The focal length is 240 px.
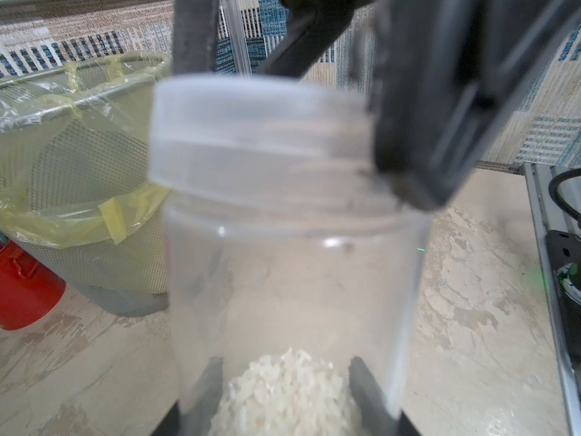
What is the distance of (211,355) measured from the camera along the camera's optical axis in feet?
0.552

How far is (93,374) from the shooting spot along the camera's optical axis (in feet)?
1.032

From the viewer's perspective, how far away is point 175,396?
0.945 feet

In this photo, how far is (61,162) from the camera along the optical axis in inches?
7.73

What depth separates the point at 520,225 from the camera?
0.406m

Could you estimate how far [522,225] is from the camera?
15.91 inches

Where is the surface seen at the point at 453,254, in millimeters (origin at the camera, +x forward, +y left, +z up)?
(380, -251, -53)

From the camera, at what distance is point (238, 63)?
29.14 inches

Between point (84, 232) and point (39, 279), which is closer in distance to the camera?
point (84, 232)

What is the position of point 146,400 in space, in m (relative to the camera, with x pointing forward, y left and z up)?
(0.289, 0.169, -0.199)

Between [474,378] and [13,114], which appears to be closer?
[13,114]

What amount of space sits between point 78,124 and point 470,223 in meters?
0.531

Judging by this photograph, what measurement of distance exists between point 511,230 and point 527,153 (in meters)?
0.255

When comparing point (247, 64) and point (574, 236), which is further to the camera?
point (247, 64)

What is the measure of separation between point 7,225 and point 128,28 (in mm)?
468

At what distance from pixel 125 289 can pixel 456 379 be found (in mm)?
408

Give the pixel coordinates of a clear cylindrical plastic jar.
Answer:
(291, 279)

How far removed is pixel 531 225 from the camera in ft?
1.326
